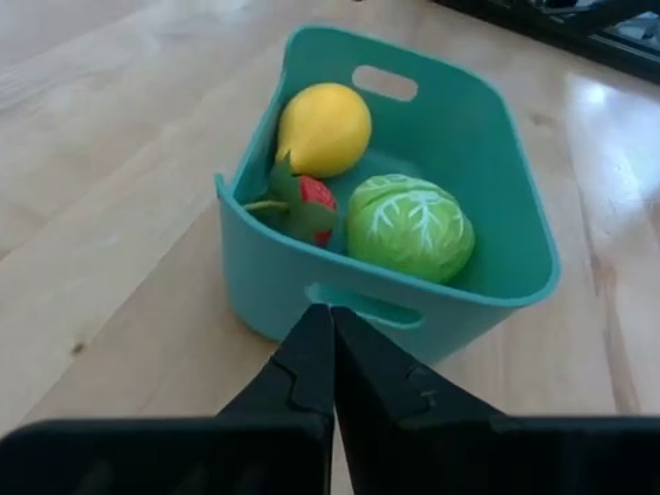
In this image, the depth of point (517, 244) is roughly 0.158m.
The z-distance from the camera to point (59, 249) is 0.158m.
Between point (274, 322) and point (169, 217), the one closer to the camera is point (274, 322).
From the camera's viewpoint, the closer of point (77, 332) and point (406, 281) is point (406, 281).
